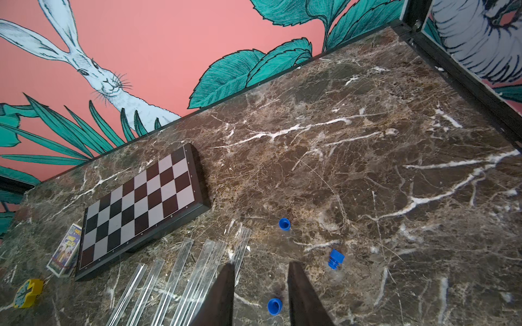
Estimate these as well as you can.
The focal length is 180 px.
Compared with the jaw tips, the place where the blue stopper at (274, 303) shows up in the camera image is lower.
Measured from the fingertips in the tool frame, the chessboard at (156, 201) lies 19.4 cm left, 12.0 cm down and 21.8 cm forward.
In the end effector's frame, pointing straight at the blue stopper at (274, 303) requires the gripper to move down.
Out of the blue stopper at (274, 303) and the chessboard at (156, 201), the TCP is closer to the blue stopper.
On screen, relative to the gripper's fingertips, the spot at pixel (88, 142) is higher.
